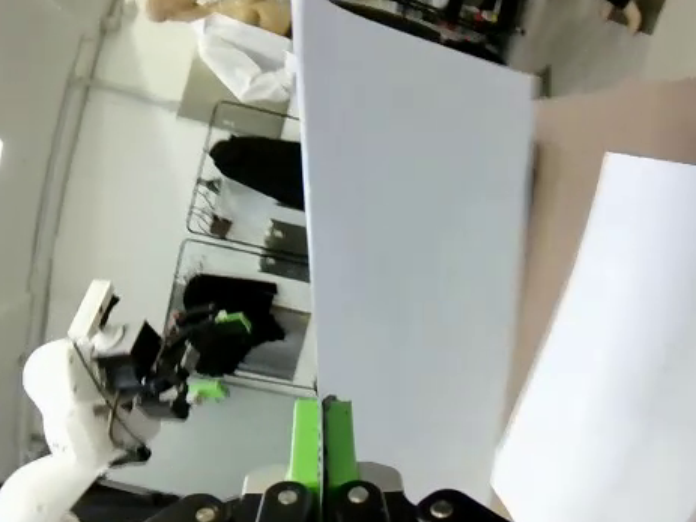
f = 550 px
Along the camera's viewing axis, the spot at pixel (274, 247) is 442.7 centimeters out.
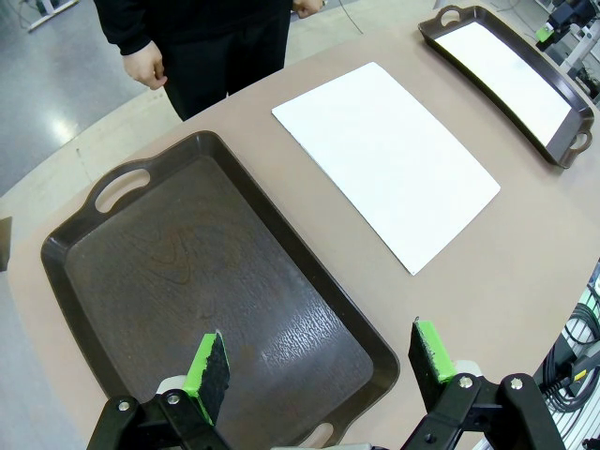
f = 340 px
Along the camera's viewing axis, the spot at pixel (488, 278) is 45.0 centimeters out.
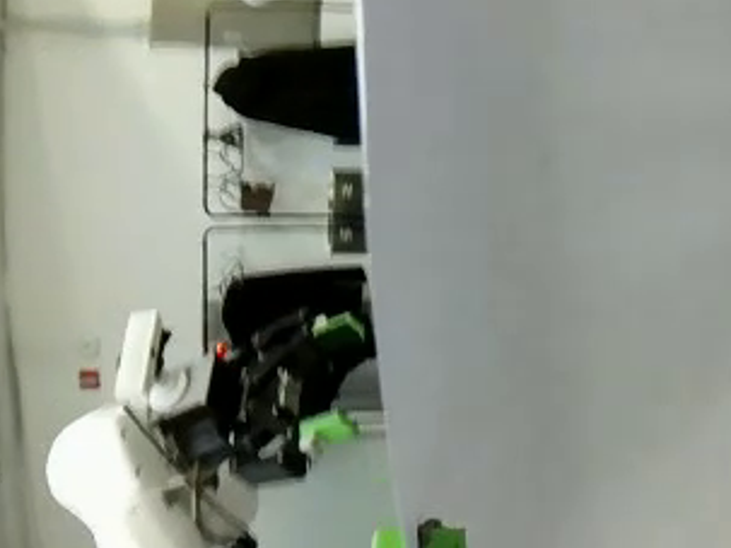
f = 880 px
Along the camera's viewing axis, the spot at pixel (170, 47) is 437.4 centimeters out.
